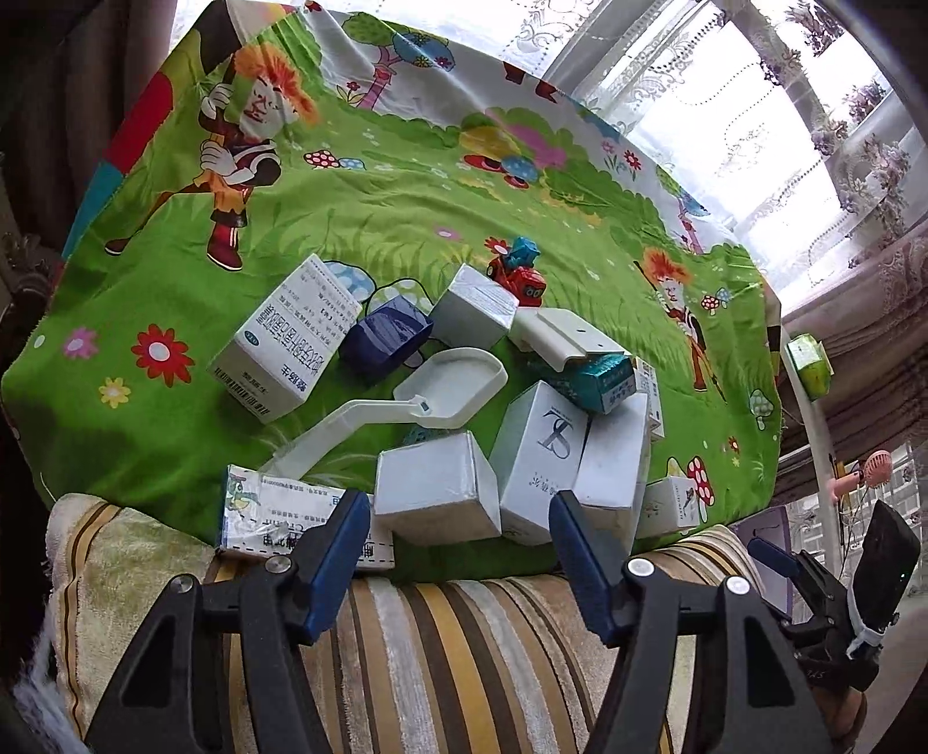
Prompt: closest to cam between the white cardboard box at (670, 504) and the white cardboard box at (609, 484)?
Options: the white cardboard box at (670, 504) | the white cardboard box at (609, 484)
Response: the white cardboard box at (609, 484)

